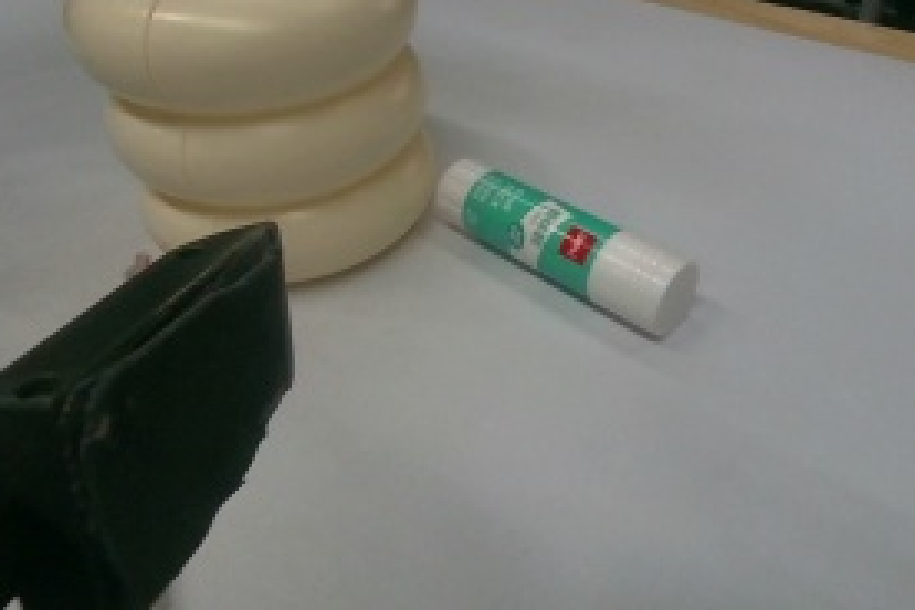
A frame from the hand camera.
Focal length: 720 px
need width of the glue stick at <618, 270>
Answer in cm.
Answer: 2.5 cm
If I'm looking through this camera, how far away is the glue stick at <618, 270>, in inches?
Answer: 8.7 in
